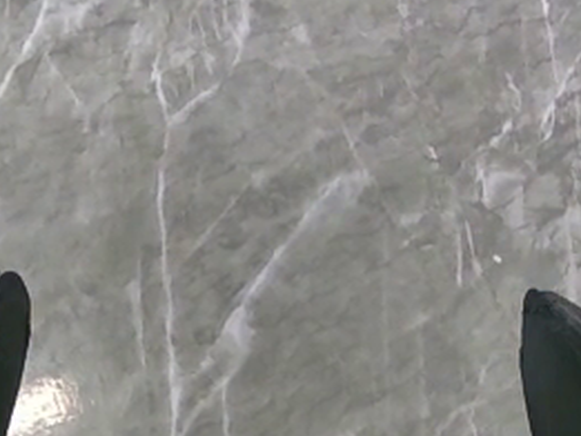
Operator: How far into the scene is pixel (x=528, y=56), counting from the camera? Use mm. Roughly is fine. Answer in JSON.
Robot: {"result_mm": 424}
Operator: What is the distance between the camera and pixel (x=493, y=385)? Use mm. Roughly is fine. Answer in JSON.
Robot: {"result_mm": 369}
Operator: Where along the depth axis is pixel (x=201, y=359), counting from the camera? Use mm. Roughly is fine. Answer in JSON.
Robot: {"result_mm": 349}
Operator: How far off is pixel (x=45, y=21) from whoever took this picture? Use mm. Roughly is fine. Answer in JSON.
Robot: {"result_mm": 381}
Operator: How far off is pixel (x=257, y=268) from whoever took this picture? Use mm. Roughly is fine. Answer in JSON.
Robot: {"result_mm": 365}
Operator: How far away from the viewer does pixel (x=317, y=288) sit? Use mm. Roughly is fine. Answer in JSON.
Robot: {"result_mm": 368}
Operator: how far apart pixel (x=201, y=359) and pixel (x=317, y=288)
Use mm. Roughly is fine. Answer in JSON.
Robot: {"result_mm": 57}
